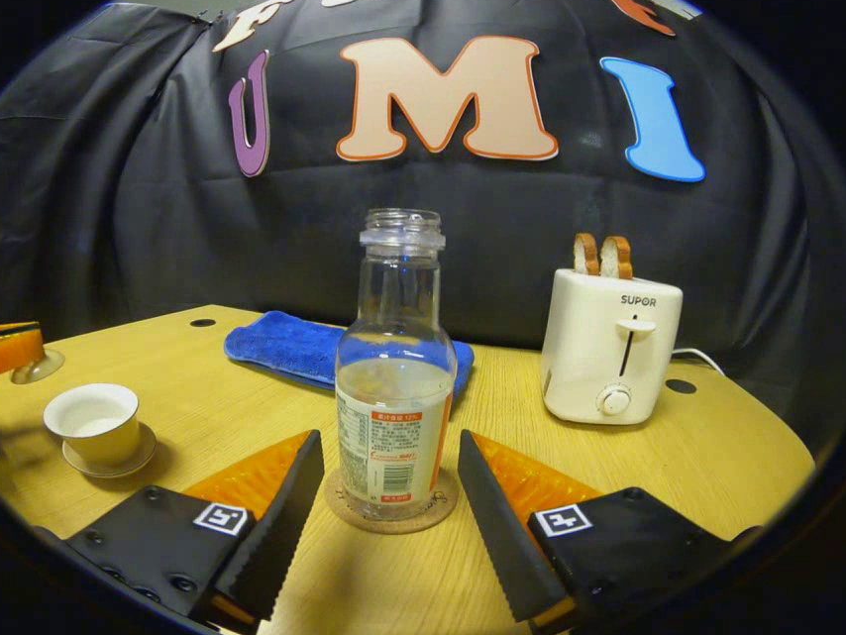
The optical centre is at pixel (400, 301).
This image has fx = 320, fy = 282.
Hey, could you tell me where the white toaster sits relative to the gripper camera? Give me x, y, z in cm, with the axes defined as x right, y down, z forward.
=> [19.1, 1.2, 23.9]
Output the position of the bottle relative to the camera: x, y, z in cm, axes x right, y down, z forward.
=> [-0.1, 2.5, 13.5]
